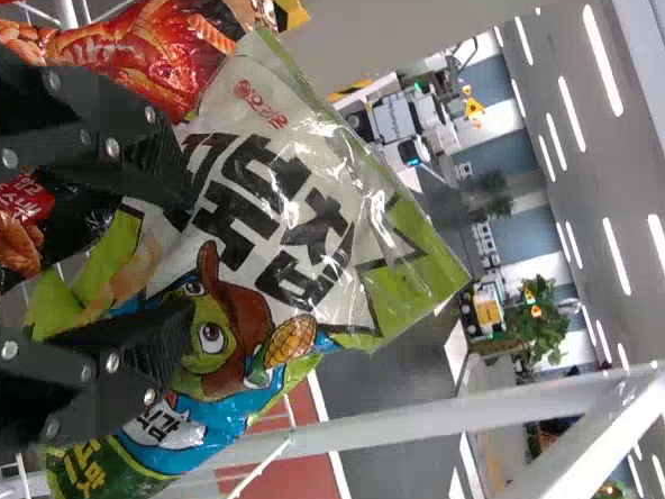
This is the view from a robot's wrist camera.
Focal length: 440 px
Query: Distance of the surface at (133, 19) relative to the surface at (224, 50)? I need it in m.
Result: 0.058
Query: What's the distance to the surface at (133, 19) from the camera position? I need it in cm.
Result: 24.7
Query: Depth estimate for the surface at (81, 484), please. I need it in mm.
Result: 214
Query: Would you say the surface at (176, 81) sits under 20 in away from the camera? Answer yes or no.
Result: yes
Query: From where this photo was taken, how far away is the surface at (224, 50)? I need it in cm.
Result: 23.7
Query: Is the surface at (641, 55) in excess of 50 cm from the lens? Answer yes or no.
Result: no
